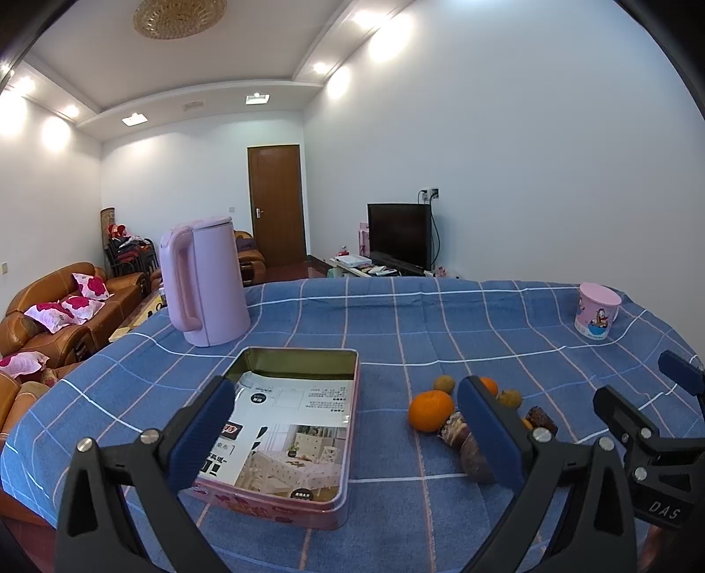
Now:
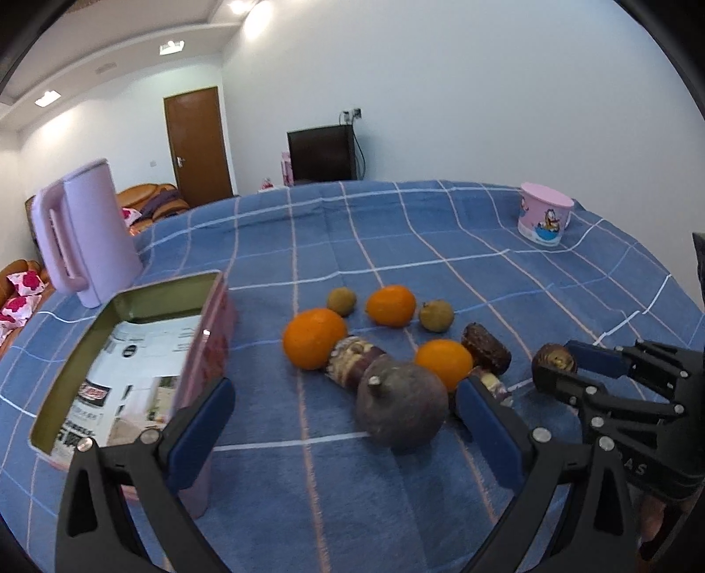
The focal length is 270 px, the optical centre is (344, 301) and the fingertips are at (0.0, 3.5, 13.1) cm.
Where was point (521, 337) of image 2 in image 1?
[566, 417]
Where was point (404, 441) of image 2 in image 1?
[488, 478]
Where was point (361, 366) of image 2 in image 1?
[466, 431]
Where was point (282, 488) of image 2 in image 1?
[406, 507]
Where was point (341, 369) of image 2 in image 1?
[452, 432]
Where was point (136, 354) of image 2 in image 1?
[265, 401]
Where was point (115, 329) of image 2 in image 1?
[242, 376]
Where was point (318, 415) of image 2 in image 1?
[431, 462]
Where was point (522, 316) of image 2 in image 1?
[568, 402]
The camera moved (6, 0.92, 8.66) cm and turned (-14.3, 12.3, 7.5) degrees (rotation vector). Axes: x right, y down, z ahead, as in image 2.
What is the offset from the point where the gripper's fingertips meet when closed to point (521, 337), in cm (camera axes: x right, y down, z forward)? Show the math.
In image 1: (566, 417)
Lens distortion: too large to triangulate
Depth by eye: about 19.1 cm
Right of the camera: about 15.0 cm
Down from the camera: about 3.0 cm
Offset = (right, down, depth) - fingertips = (15.0, 3.0, 19.1) - (0.0, 3.5, 13.1) = (15.0, -0.5, 6.0) cm
Would the fingertips close on that exact spot? no
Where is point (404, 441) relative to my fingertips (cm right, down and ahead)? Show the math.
In image 1: (488, 478)
Lens distortion: too large to triangulate
Depth by eye: about 11.9 cm
Right of the camera: about 3.0 cm
Down from the camera: about 7.0 cm
Offset = (right, down, depth) - fingertips = (3.0, 7.0, 11.9) - (0.0, 3.5, 13.1) = (3.0, 3.5, -1.2) cm
Would the fingertips close on that exact spot? no
